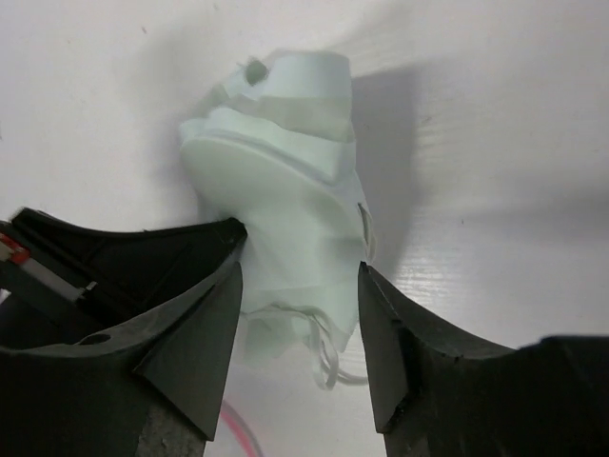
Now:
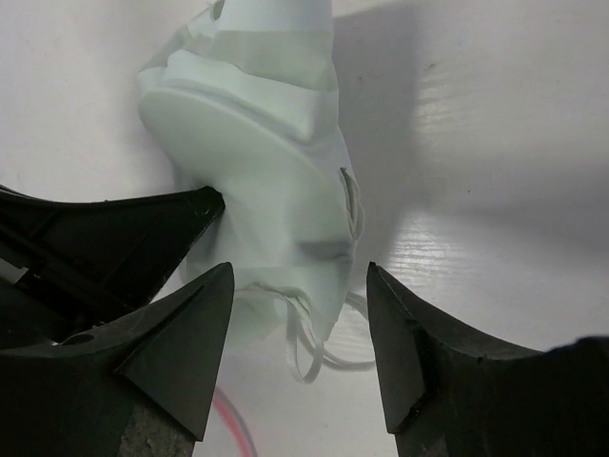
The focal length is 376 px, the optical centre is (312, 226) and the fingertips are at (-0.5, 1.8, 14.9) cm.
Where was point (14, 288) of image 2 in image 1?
[73, 306]
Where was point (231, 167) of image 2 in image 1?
[260, 202]
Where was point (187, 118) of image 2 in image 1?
[224, 160]
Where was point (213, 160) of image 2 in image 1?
[245, 196]
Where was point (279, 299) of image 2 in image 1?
[297, 317]
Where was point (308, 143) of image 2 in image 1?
[333, 184]
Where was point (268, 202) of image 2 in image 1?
[291, 231]
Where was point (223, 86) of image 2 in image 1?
[262, 137]
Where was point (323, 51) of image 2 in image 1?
[345, 112]
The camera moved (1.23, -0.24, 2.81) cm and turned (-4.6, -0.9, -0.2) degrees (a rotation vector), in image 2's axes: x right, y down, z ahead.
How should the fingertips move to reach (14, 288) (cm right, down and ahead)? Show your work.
Match in image 1: (73, 306)
Lens distortion: small
Corrected for the turn = (73, 306) rotated by (4.6, 0.9, 0.2) degrees = (84, 273)
Shift in x = 84 - 14 = 70 px
Pixels from centre = 84 - 312 = -228 px
Depth = (focal length * move right - pixels from centre * move ahead) / shift = (376 * 1.23 - (-228) * 2.81) / 70 = (462.48 - (-640.68)) / 70 = 1103.16 / 70 = 15.8 cm
Right of the camera ≈ -12.7 cm
Down from the camera ≈ 2.6 cm
From the fingertips = (right, down, depth) - fingertips = (-12.7, 2.6, 15.8) - (-0.5, 1.8, 14.9) = (-12.2, 0.8, 0.9) cm
Between the fingers? no
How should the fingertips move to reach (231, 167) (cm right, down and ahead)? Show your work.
Match in image 1: (260, 202)
Lens distortion: small
Corrected for the turn = (260, 202) rotated by (4.6, 0.9, 0.2) degrees = (266, 171)
Shift in x = 266 - 231 = 35 px
Pixels from centre = 266 - 312 = -46 px
Depth = (focal length * move right - pixels from centre * move ahead) / shift = (376 * 1.23 - (-46) * 2.81) / 35 = (462.48 - (-129.26)) / 35 = 591.74 / 35 = 16.9 cm
Right of the camera = (x - centre x) * depth / focal length = (231 - 312) * 16.9 / 376 = -3.6 cm
Down from the camera = (y - centre y) * depth / focal length = (167 - 226) * 16.9 / 376 = -2.7 cm
From the fingertips = (right, down, depth) - fingertips = (-3.6, -2.7, 16.9) - (-0.5, 1.8, 14.9) = (-3.1, -4.5, 2.0) cm
Between the fingers? no
